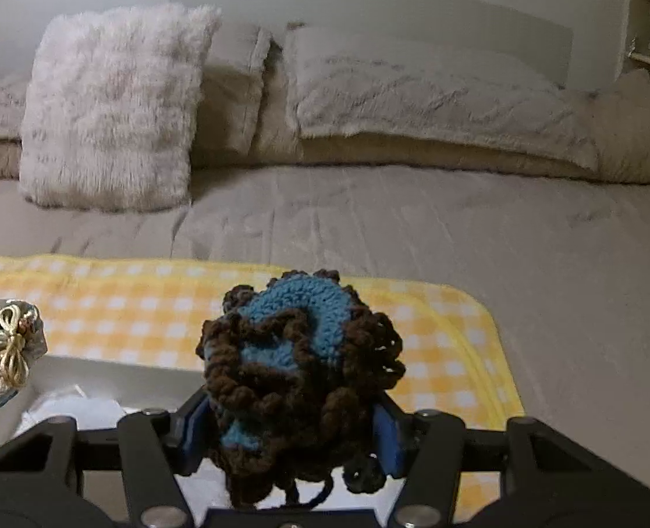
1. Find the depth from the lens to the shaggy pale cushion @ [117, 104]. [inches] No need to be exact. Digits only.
23
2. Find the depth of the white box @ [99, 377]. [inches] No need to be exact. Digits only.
12
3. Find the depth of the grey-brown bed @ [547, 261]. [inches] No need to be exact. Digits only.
23
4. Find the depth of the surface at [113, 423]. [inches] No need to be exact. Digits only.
12
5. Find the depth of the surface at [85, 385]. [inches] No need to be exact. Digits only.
12
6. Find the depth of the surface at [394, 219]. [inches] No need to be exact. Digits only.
26
